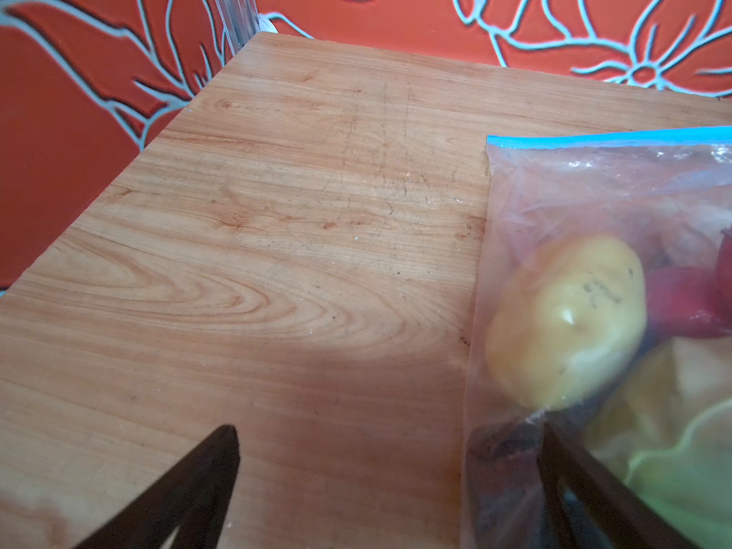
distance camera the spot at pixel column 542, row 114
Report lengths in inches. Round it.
12 inches
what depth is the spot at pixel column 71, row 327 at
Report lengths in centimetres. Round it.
19 centimetres
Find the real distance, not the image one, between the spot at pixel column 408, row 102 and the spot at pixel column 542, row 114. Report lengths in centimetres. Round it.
14 centimetres
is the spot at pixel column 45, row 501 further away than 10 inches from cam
no
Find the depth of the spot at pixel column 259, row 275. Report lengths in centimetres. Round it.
21 centimetres
